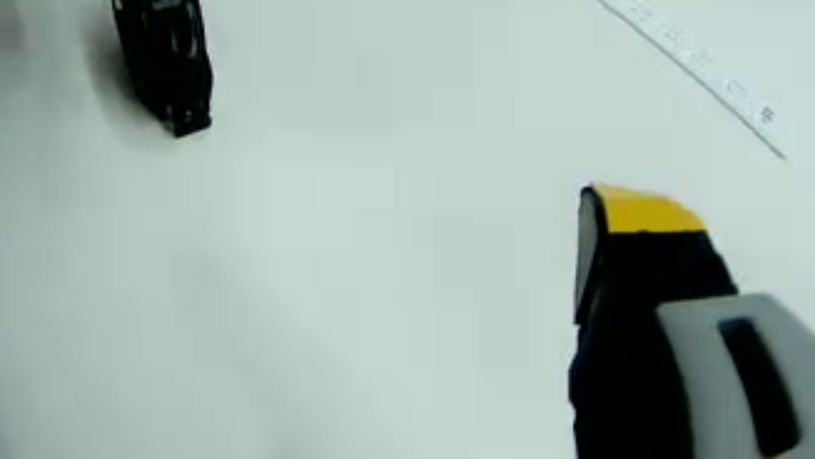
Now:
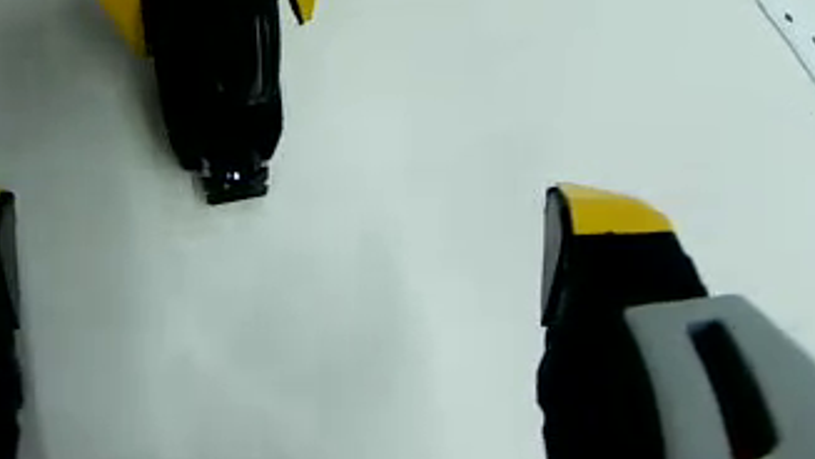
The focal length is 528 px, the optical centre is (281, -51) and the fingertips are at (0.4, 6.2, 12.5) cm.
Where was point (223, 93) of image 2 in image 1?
[176, 51]
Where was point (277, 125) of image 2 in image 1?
[210, 79]
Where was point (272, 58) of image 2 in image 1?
[200, 34]
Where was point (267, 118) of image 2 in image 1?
[203, 70]
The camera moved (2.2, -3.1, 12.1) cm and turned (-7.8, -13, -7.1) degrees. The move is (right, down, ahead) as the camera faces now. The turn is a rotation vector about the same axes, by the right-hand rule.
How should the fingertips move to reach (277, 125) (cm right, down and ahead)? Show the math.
Same point in image 1: (210, 79)
Lens distortion: small
Without the rotation = (210, 79) rotated by (7.8, 13, 7.1) degrees = (320, 2)
Shift in y = 2 - 125 = -123 px
Pixels from centre = 2 - (-51) = 53 px
Depth = (focal length * move down - pixels from centre * move ahead) / shift = (528 * (-3.1) - 53 * 12.1) / (-123) = (-1636.8 - 641.3) / (-123) = -2278.1 / (-123) = 18.5 cm
Right of the camera ~ -0.1 cm
Down from the camera ~ 6.4 cm
Offset = (right, down, depth) - fingertips = (-0.1, 6.4, 18.5) - (0.4, 6.2, 12.5) = (-0.5, 0.2, 6.0) cm
Is that point where the fingertips would close? no
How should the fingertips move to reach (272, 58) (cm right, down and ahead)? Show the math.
Same point in image 1: (200, 34)
Lens distortion: small
Without the rotation = (200, 34) rotated by (7.8, 13, 7.1) degrees = (315, -42)
Shift in y = -42 - 58 = -100 px
Pixels from centre = -42 - (-51) = 9 px
Depth = (focal length * move down - pixels from centre * move ahead) / shift = (528 * (-3.1) - 9 * 12.1) / (-100) = (-1636.8 - 108.9) / (-100) = -1745.7 / (-100) = 17.5 cm
Right of the camera = (x - centre x) * depth / focal length = (272 - 281) * 17.5 / 528 = -0.3 cm
Down from the camera = (y - centre y) * depth / focal length = (58 - (-51)) * 17.5 / 528 = 3.6 cm
Offset = (right, down, depth) - fingertips = (-0.3, 3.6, 17.5) - (0.4, 6.2, 12.5) = (-0.7, -2.6, 5.0) cm
Is that point where the fingertips would close? no
